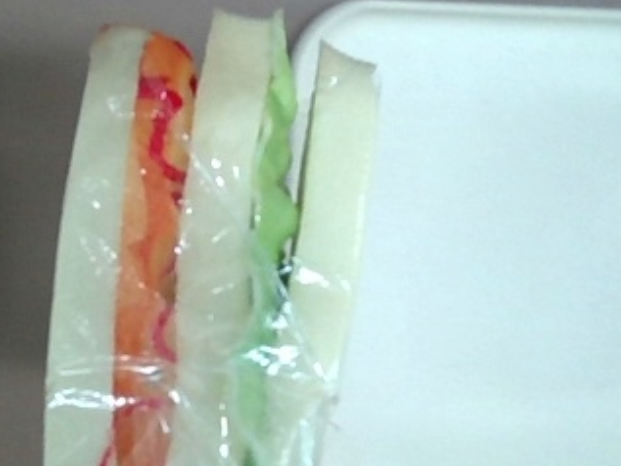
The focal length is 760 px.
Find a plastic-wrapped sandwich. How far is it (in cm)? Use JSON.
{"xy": [202, 304], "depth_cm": 11.1}
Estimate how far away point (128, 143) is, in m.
0.119
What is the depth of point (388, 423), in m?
0.411
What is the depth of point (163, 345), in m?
0.108
